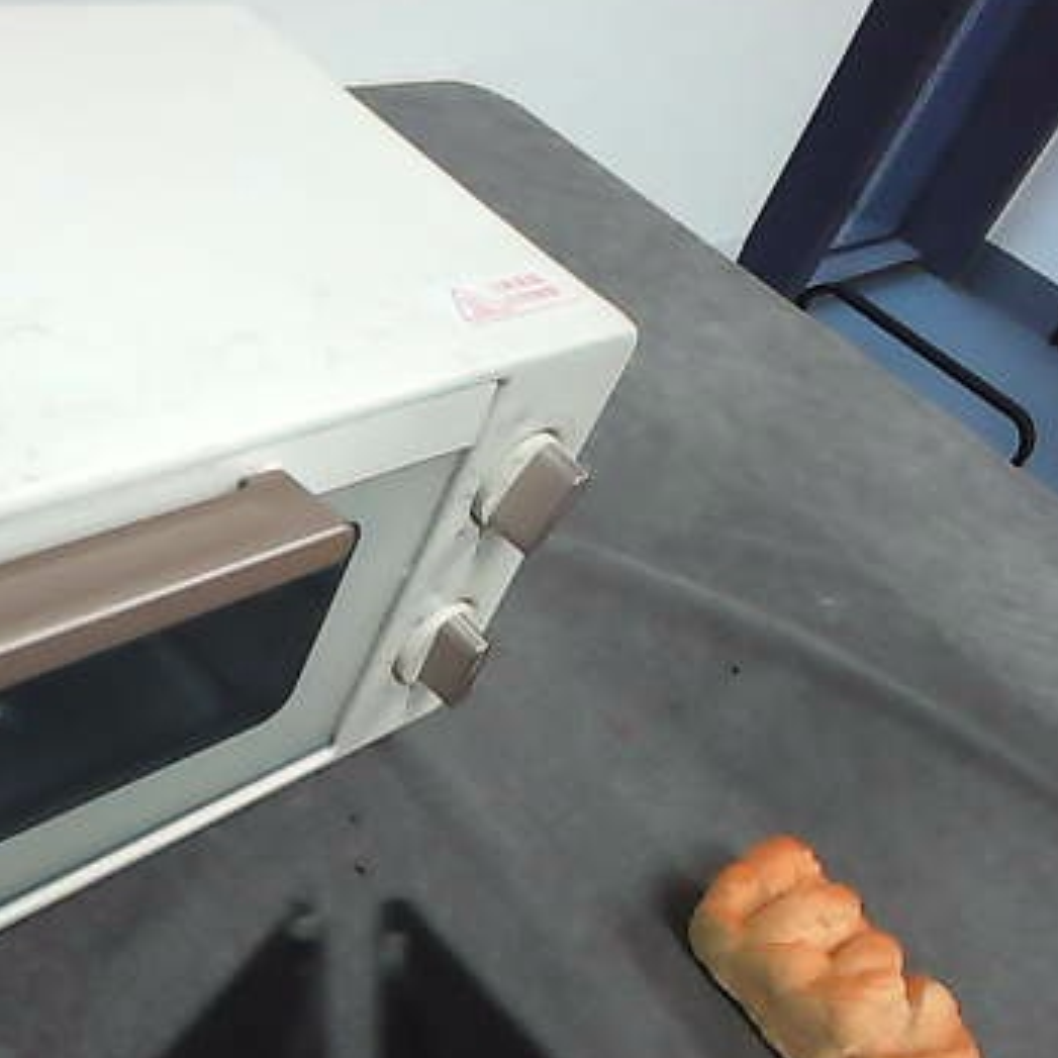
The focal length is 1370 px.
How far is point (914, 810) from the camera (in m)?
0.633
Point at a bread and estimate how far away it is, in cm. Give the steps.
Position in the image: (832, 983)
Opposite edges: (775, 1047), (890, 935)
Size in the image = sqrt((890 - 775)^2 + (1047 - 935)^2) = 161 px
Real size ≈ 5.7 cm
Depth = focal length * real size / size in the image = 1370 * 5.7 / 161 = 48.5 cm
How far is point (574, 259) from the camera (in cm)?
94.5
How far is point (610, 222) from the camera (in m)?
1.009
